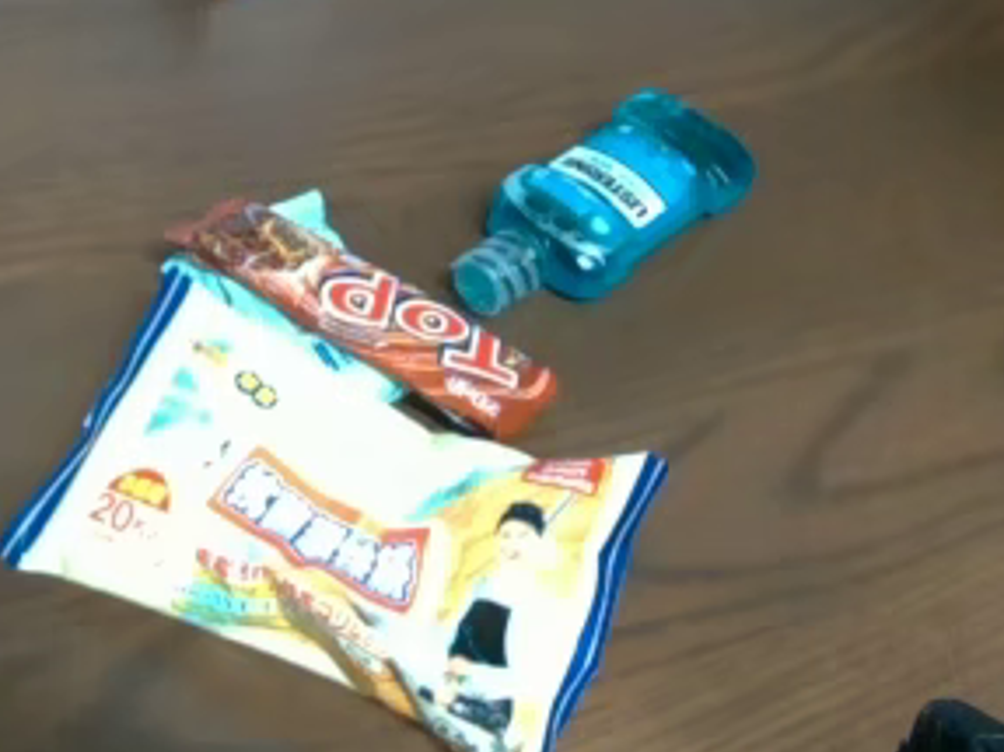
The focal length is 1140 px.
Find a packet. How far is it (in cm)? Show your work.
Position in the image: (344, 295)
Edges: (206, 217), (538, 413)
Apparent span = √((538 − 206)² + (413 − 217)²) = 386 px
Actual span ≈ 16.8 cm
Distance from the camera = focal length × actual span ÷ apparent span = 1140 × 16.8 ÷ 386 = 49.6 cm
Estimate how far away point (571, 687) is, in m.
0.393
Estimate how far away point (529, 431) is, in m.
0.499
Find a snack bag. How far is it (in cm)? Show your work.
Position in the image: (376, 547)
Edges: (103, 395), (600, 645)
Apparent span = √((600 − 103)² + (645 − 395)²) = 556 px
Actual span ≈ 20.8 cm
Distance from the camera = focal length × actual span ÷ apparent span = 1140 × 20.8 ÷ 556 = 42.6 cm
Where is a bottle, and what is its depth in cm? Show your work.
Position in the image: (655, 173)
Edges: (559, 159), (634, 268)
Apparent span = √((634 − 559)² + (268 − 159)²) = 132 px
Actual span ≈ 6.4 cm
Distance from the camera = focal length × actual span ÷ apparent span = 1140 × 6.4 ÷ 132 = 55.3 cm
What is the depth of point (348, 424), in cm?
45.4
